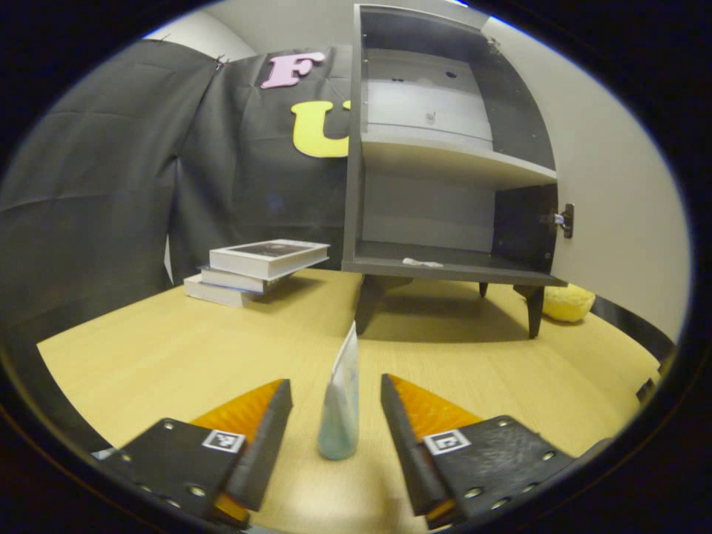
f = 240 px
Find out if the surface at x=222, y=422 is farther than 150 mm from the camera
no
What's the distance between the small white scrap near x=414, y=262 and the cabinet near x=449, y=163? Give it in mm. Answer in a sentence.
The straight-line distance between the small white scrap near x=414, y=262 and the cabinet near x=449, y=163 is 218 mm.
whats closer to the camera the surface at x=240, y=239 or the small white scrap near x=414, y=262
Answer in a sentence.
Of the surface at x=240, y=239 and the small white scrap near x=414, y=262, nearest the camera position is the small white scrap near x=414, y=262.
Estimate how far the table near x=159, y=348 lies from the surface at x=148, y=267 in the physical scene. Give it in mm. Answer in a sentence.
The straight-line distance between the surface at x=148, y=267 and the table near x=159, y=348 is 626 mm.
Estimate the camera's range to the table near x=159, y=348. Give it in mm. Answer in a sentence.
From the lens, the table near x=159, y=348 is about 245 mm away.
